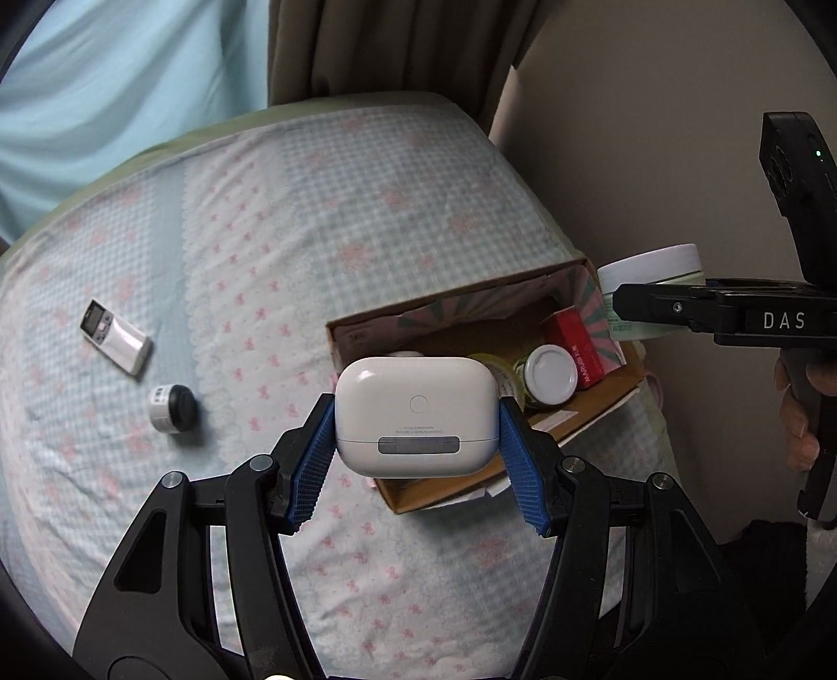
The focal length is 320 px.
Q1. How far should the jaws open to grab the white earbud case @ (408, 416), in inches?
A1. 2.1 in

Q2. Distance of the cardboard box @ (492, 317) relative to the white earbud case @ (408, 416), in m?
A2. 0.315 m

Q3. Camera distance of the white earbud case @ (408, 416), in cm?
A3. 10.0 cm

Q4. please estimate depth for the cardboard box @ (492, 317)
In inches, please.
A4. 15.7 in

